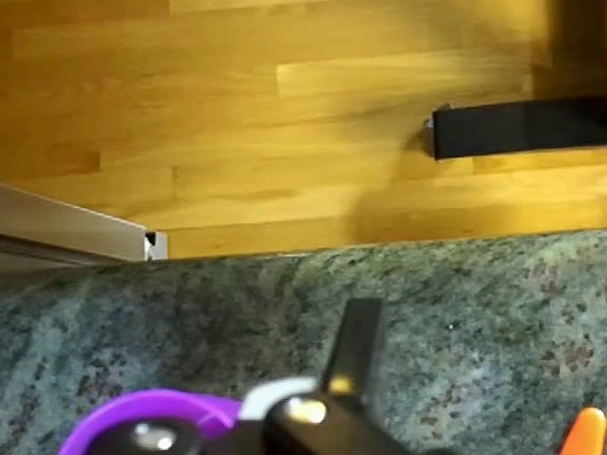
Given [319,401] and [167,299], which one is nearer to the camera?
[319,401]

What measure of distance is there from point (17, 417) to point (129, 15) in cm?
115.4

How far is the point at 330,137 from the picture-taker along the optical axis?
135.5 cm

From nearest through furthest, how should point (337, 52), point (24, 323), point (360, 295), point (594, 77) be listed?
point (360, 295) < point (24, 323) < point (594, 77) < point (337, 52)

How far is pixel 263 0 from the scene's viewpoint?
55.67 inches

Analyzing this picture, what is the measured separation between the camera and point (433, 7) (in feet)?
4.376

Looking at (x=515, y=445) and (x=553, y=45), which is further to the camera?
(x=553, y=45)

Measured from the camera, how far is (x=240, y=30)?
1.418 m

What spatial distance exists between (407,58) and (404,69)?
1.9 cm

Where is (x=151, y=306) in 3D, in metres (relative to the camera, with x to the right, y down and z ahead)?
(-0.068, 0.037, 0.407)

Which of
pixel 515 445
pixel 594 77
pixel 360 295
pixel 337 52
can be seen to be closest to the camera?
pixel 515 445

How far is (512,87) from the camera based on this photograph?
128.4 cm

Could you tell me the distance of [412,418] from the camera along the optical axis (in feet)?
1.209

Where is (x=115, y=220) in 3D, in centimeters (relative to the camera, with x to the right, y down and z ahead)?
(-25.7, -1.0, 124.9)

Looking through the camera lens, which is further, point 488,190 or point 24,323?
point 488,190

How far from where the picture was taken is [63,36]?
58.99 inches

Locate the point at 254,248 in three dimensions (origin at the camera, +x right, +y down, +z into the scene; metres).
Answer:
(-0.073, 0.034, 1.366)

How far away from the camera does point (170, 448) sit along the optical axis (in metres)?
0.109

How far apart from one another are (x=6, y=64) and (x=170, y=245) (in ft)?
1.391

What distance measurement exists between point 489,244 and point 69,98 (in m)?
1.220

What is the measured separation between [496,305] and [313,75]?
1050 millimetres

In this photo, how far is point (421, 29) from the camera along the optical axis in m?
1.335

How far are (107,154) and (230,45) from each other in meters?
0.268
